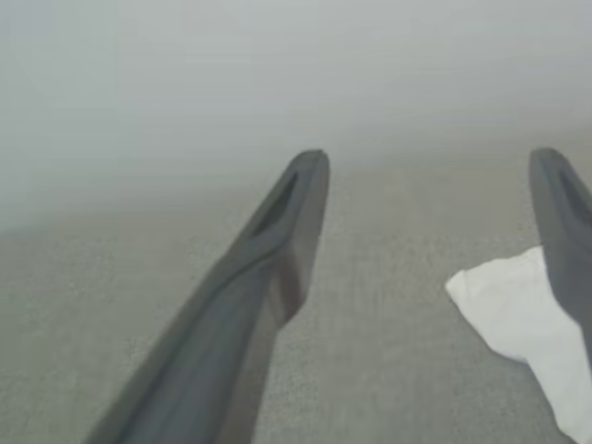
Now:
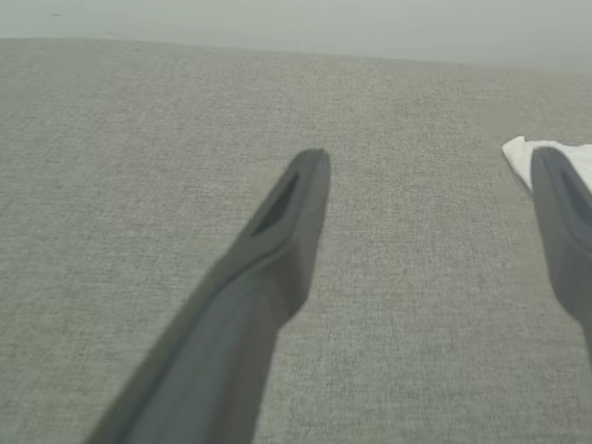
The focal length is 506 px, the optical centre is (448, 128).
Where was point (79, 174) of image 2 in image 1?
[31, 440]
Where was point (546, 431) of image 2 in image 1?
out of view
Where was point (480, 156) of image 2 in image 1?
[452, 302]
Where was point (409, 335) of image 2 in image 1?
out of view
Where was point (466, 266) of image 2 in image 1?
out of view
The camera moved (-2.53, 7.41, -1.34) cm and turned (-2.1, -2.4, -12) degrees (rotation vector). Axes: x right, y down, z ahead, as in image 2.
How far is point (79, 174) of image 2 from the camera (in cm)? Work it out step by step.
Same point in image 1: (31, 440)
Lens distortion: too large to triangulate
Depth by eye: about 25.8 cm
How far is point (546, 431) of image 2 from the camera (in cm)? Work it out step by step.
Same point in image 1: out of view, so can't triangulate
Depth by eye: about 18.3 cm
